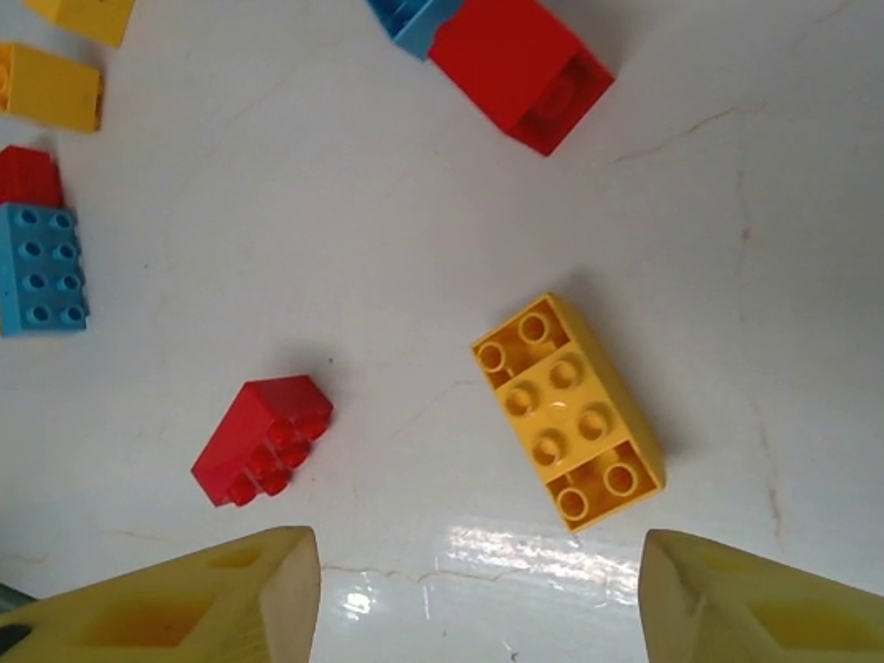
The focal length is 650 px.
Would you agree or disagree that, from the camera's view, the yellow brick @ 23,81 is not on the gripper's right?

agree

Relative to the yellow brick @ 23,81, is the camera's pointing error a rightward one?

yes

